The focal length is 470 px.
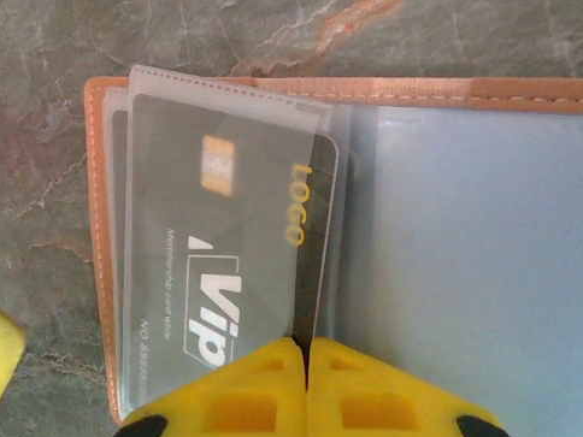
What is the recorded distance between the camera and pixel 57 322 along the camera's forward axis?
172 mm

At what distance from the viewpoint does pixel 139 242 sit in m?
0.123

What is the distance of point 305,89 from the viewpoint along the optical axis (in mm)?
92

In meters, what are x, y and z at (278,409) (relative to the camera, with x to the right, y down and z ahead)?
(-0.002, 0.027, 0.068)

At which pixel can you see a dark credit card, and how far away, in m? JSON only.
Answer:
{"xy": [222, 252], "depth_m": 0.104}

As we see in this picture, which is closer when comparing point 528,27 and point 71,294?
point 528,27

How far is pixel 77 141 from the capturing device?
0.146 meters

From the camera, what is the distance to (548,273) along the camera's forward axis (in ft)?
0.231

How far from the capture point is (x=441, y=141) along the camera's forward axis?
77 millimetres

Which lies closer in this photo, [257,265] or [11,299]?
[257,265]

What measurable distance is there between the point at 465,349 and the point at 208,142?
6.8 centimetres

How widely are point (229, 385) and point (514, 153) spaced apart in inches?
2.23

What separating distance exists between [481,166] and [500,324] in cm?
2.6

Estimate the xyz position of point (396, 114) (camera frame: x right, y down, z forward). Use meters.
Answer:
(0.019, -0.018, 0.081)

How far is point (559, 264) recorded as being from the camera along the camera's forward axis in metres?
0.069

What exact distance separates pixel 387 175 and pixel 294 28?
36 millimetres

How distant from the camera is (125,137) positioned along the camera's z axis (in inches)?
5.12

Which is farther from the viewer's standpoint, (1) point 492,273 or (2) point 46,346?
(2) point 46,346
